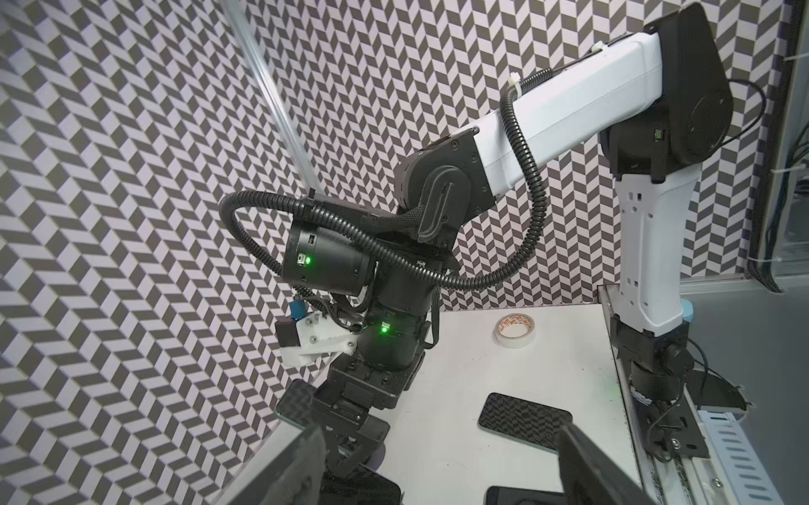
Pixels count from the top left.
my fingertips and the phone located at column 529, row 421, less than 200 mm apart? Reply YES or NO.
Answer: NO
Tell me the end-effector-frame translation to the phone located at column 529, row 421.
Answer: 158 mm to the right, 324 mm down, 253 mm forward
